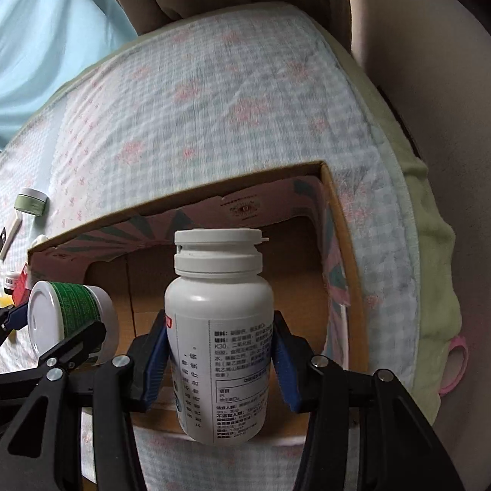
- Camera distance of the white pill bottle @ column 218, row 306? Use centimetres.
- Around 8.2 centimetres
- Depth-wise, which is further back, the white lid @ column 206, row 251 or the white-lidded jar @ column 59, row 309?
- The white-lidded jar
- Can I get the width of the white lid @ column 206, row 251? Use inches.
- Around 0.7 inches
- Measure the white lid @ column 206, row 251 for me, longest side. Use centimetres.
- Around 3.5 centimetres
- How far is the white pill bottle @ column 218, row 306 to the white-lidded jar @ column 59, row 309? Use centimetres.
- Around 11.0 centimetres
